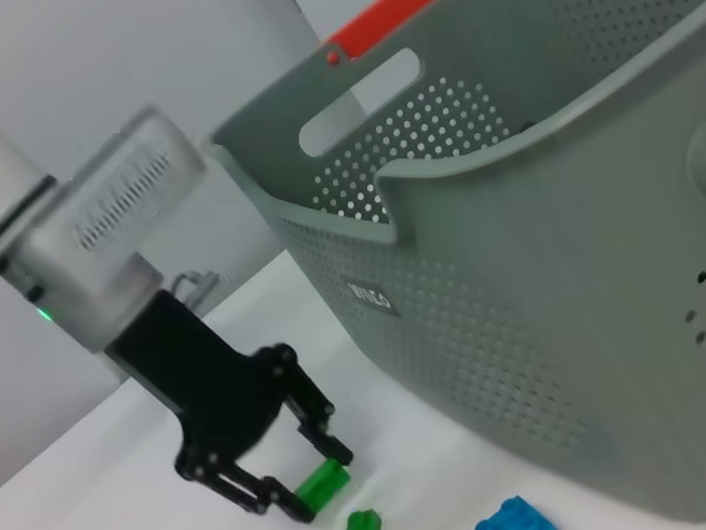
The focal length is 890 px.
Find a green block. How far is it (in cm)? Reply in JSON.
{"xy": [321, 483], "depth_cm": 51.7}
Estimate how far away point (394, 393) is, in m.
0.57
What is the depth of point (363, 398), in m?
0.58
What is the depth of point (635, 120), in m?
0.29
